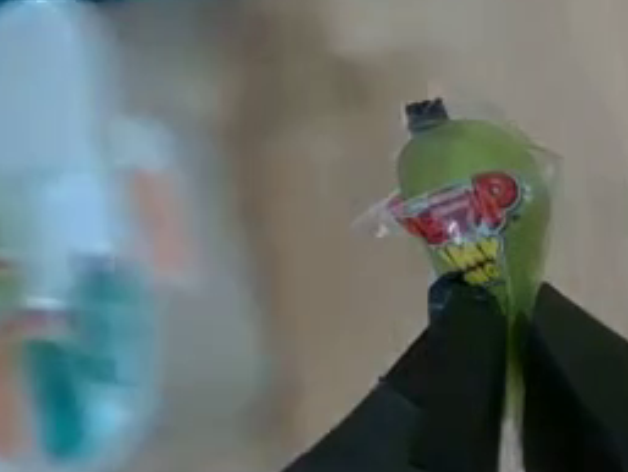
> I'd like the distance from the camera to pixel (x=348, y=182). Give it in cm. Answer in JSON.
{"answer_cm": 28.0}
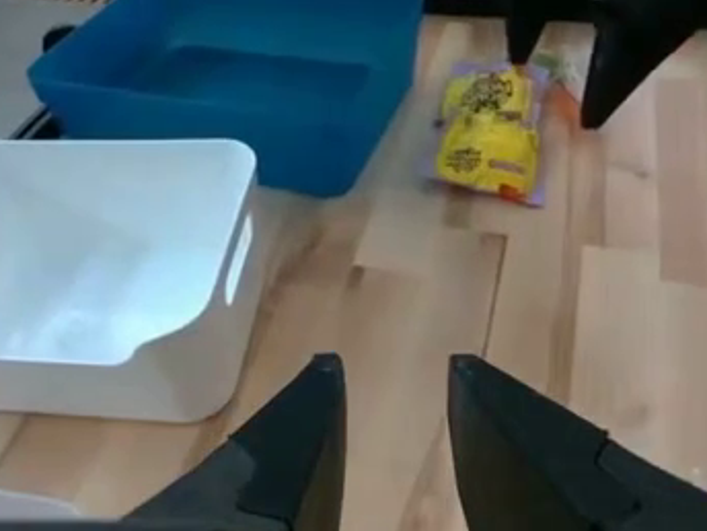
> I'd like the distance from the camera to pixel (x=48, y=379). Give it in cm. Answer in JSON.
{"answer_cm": 31.3}
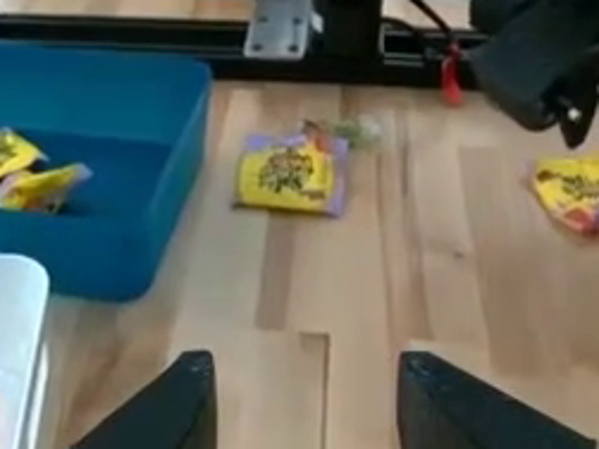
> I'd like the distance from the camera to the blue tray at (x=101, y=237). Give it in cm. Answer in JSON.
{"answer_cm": 41.3}
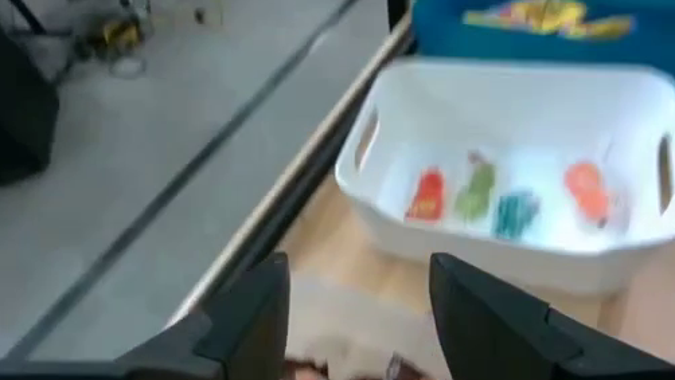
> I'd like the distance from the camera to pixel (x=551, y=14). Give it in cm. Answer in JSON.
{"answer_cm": 46.6}
